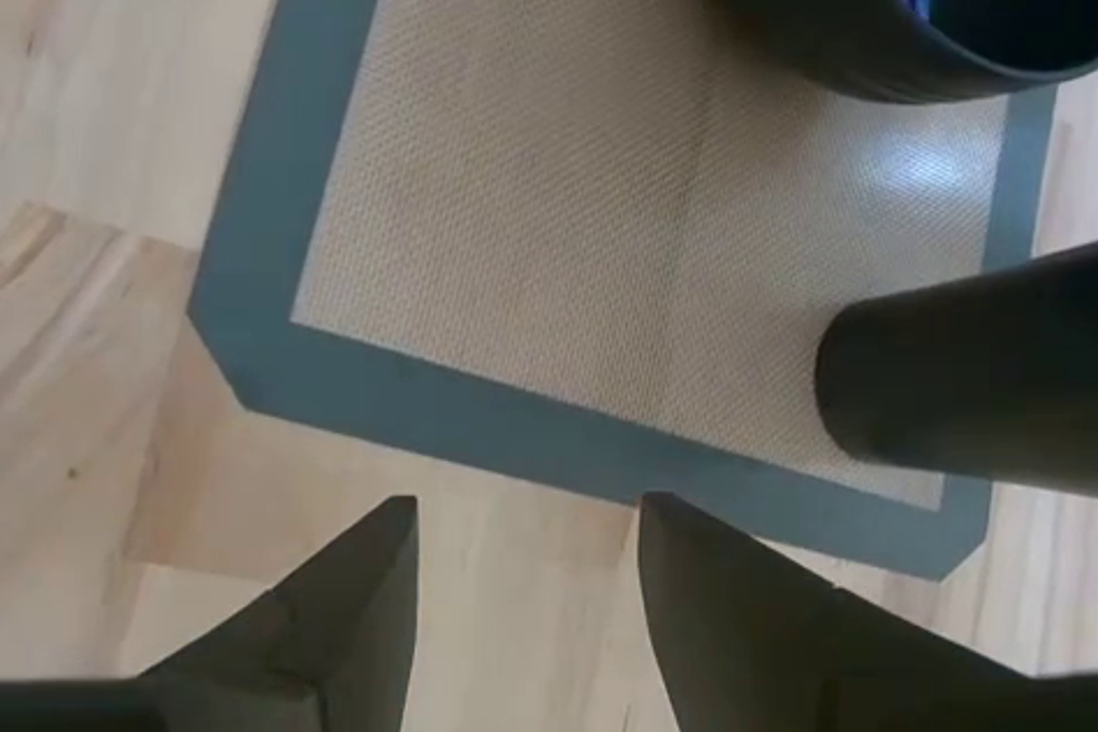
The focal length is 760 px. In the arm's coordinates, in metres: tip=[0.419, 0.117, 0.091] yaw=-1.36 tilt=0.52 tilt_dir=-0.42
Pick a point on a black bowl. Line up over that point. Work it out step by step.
Black bowl: pixel (1022, 31)
Spot straight below the gripper: (382, 484)
Error right in the picture ~ 0.191 m
Error up in the picture ~ 0.139 m
Picture right, in the arm's axes = (cos(yaw), sin(yaw)) = (cos(-1.36), sin(-1.36)) = (0.209, -0.978)
Picture up, in the arm's axes = (-sin(yaw), cos(yaw)) = (0.978, 0.209)
Move = error right * picture right + error up * picture up = 0.191 * (0.209, -0.978) + 0.139 * (0.978, 0.209) = (0.176, -0.158) m
Goal = tip + move = (0.419, 0.117) + (0.176, -0.158) = (0.595, -0.041) m
Distance to move = sqrt(0.176**2 + (-0.158)**2) = 0.237 m
Lined up before moving (within 0.02 m)? 0.237 >= 0.02, so no
